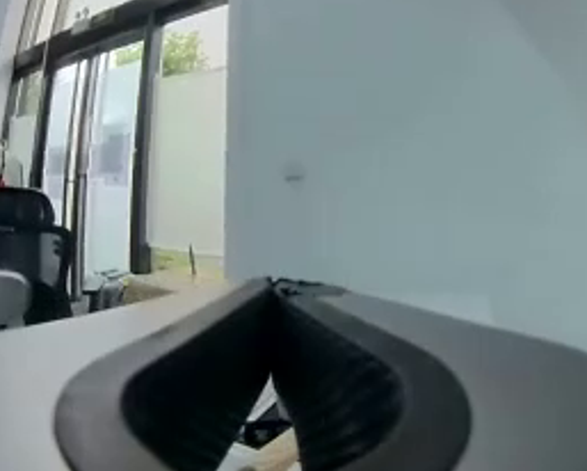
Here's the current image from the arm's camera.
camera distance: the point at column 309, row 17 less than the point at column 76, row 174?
Yep.
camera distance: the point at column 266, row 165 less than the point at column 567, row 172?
Nope.
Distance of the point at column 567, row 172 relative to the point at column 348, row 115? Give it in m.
About 0.94 metres.
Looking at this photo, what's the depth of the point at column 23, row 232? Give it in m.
It's about 1.19 metres away.
